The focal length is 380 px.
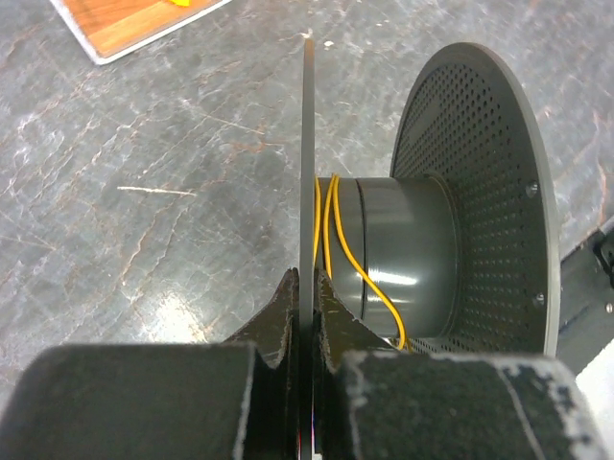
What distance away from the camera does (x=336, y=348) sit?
75 mm

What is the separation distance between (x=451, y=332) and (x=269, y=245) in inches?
9.21

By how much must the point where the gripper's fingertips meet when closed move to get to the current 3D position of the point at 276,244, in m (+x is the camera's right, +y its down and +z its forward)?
(-0.033, -0.006, 0.220)

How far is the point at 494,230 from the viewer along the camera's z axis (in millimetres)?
125

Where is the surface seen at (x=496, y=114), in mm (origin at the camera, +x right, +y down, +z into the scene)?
(61, -39, 124)

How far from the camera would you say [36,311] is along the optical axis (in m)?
0.320

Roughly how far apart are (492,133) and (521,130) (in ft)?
0.054

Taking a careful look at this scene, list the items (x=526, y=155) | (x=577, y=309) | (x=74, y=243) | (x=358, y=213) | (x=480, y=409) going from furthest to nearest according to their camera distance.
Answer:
(x=577, y=309)
(x=74, y=243)
(x=358, y=213)
(x=526, y=155)
(x=480, y=409)

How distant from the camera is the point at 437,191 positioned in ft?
0.559

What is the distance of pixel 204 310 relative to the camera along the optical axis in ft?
1.149

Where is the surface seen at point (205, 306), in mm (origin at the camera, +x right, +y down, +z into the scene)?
(-100, 70, 351)

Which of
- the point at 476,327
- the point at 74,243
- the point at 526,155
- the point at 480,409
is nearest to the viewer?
the point at 480,409

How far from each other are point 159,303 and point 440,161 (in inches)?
11.02

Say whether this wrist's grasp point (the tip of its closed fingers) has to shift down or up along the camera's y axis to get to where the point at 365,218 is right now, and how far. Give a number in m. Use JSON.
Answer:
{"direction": "up", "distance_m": 0.025}

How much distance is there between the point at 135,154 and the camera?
346 mm

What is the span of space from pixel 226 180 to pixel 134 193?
0.084 meters

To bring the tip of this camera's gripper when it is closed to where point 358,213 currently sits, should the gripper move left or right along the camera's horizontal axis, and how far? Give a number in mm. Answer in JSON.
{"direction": "right", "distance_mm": 22}

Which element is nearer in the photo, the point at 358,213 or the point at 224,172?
the point at 358,213

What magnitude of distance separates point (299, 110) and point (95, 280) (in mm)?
251

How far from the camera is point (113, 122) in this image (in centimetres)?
34.3

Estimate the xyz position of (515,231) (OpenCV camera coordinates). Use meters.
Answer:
(0.061, 0.000, 0.113)

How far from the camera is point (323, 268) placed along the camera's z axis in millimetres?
149

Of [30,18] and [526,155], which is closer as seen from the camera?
[526,155]

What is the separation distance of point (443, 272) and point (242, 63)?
31.1 centimetres

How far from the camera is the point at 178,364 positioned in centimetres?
3.3

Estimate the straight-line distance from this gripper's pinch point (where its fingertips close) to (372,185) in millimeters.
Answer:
59
